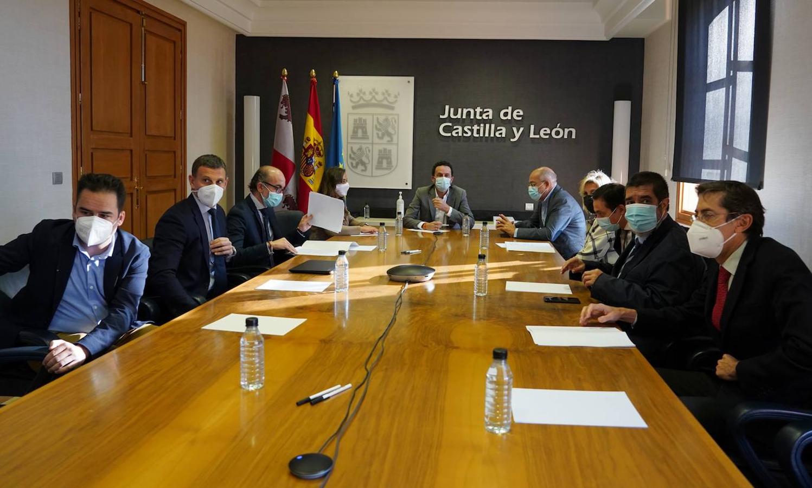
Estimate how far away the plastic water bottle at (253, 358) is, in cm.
181.0
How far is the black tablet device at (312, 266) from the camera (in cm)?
355.9
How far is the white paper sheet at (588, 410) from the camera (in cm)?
167.0
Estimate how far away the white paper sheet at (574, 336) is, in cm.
234.4
